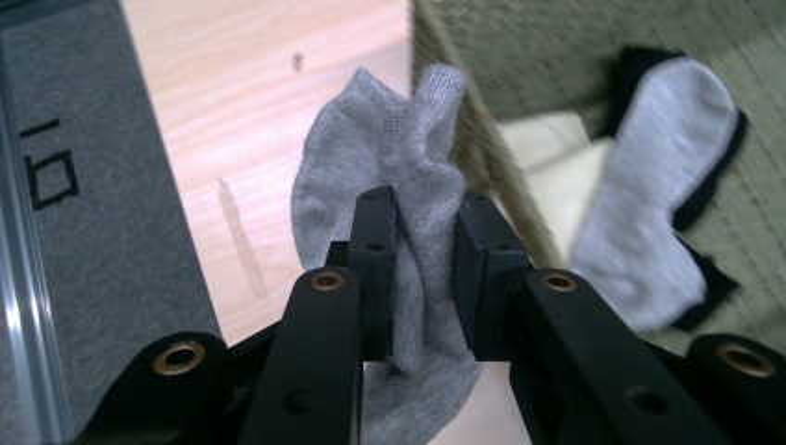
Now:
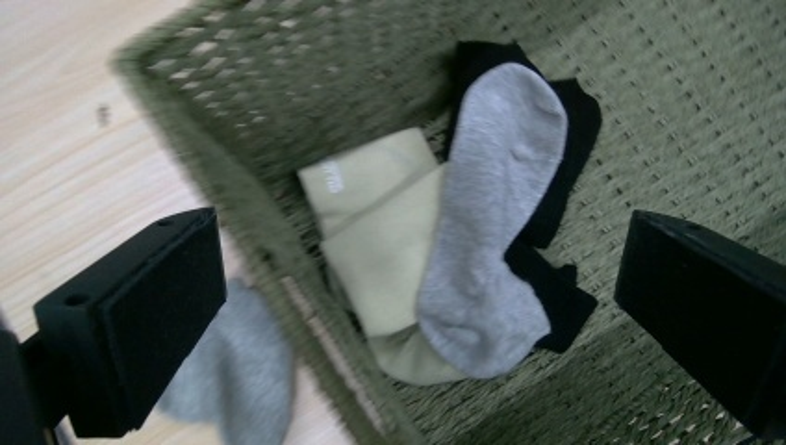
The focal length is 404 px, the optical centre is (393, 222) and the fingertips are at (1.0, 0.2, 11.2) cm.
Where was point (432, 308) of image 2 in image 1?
[588, 260]
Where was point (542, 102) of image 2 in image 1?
[710, 97]
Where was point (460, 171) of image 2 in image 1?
[632, 144]
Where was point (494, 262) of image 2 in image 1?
[661, 220]
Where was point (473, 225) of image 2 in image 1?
[641, 189]
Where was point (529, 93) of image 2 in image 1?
[698, 89]
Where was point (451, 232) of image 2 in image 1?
[613, 198]
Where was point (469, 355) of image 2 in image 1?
[621, 303]
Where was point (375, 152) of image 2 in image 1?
[537, 126]
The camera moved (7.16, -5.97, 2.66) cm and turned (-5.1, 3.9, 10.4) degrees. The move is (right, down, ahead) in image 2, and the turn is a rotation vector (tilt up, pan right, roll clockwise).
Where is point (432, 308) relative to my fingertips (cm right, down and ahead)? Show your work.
Same point in image 1: (588, 260)
Lens distortion: small
Without the rotation = (588, 260) rotated by (5.1, -3.9, -10.4) degrees = (555, 191)
Shift in x = 555 − 432 = 123 px
Pixels from centre = 555 − 393 = 162 px
Depth = (focal length × move right − pixels from centre × move ahead) ÷ shift = (404 × 7.16 − 162 × 2.66) ÷ 123 = (2892.64 − 430.92) ÷ 123 = 2461.72 ÷ 123 = 20.0 cm
Right of the camera = (x − centre x) × depth ÷ focal length = (432 − 393) × 20.0 ÷ 404 = 1.9 cm
Down from the camera = (y − centre y) × depth ÷ focal length = (308 − 222) × 20.0 ÷ 404 = 4.3 cm
From the fingertips = (right, down, depth) − fingertips = (1.9, 4.3, 20.0) − (1.0, 0.2, 11.2) = (0.9, 4.1, 8.8) cm
Between the fingers? no
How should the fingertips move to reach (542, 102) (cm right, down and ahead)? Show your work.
Same point in image 1: (710, 97)
Lens distortion: small
Without the rotation = (710, 97) rotated by (5.1, -3.9, -10.4) degrees = (649, 11)
Shift in x = 649 − 542 = 107 px
Pixels from centre = 649 − 393 = 256 px
Depth = (focal length × move right − pixels from centre × move ahead) ÷ shift = (404 × 7.16 − 256 × 2.66) ÷ 107 = (2892.64 − 680.96) ÷ 107 = 2211.68 ÷ 107 = 20.7 cm
Right of the camera = (x − centre x) × depth ÷ focal length = (542 − 393) × 20.7 ÷ 404 = 7.6 cm
Down from the camera = (y − centre y) × depth ÷ focal length = (102 − 222) × 20.7 ÷ 404 = -6.1 cm
From the fingertips = (right, down, depth) − fingertips = (7.6, -6.1, 20.7) − (1.0, 0.2, 11.2) = (6.6, -6.3, 9.5) cm
Between the fingers? no
